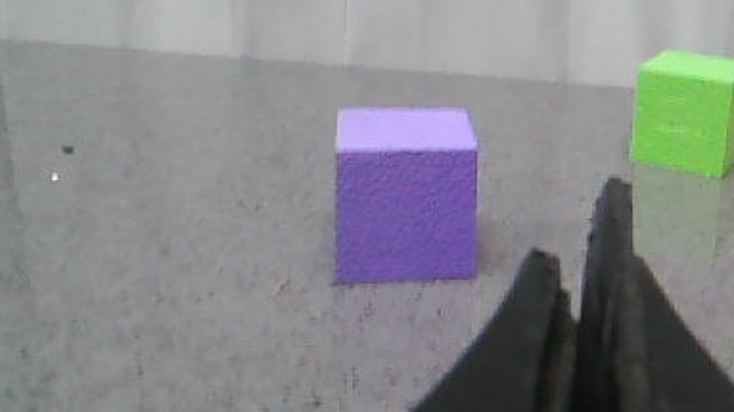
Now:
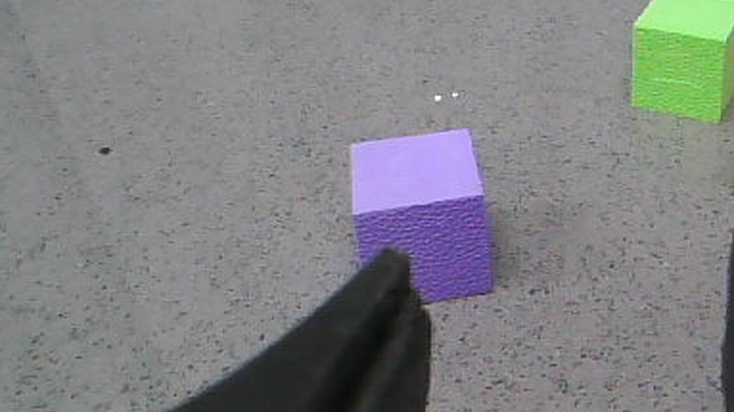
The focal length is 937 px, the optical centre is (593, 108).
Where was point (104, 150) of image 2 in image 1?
[67, 149]
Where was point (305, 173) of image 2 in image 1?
[280, 180]
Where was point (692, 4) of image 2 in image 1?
[698, 60]
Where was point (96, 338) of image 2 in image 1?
[21, 282]
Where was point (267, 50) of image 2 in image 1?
[255, 98]
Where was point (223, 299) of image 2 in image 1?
[172, 263]
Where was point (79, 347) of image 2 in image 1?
[0, 288]
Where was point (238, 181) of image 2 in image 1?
[207, 180]
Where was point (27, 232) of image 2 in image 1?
out of view
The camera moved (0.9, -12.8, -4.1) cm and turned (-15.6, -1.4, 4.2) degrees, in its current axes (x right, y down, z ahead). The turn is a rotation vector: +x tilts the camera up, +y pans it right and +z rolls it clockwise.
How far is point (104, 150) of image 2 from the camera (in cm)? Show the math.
Match in image 1: (67, 149)
Lens distortion: small
With the camera's turn undone = (67, 149) rotated by (15.6, 1.4, -4.2) degrees = (82, -70)
Parallax in y = -70 − 150 = -220 px
Pixels from centre = -70 − 108 = -178 px
Depth = (focal length × move down − pixels from centre × move ahead) / parallax = (937 × (-12.8) − (-178) × (-4.1)) / (-220) = (-11993.6 − 729.8) / (-220) = -12723.4 / (-220) = 57.8 cm
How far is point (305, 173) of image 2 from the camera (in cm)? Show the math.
Match in image 1: (280, 180)
Lens distortion: small
With the camera's turn undone = (280, 180) rotated by (15.6, 1.4, -4.2) degrees = (298, -55)
Parallax in y = -55 − 173 = -228 px
Pixels from centre = -55 − 108 = -163 px
Depth = (focal length × move down − pixels from centre × move ahead) / parallax = (937 × (-12.8) − (-163) × (-4.1)) / (-228) = (-11993.6 − 668.3) / (-228) = -12661.9 / (-228) = 55.5 cm
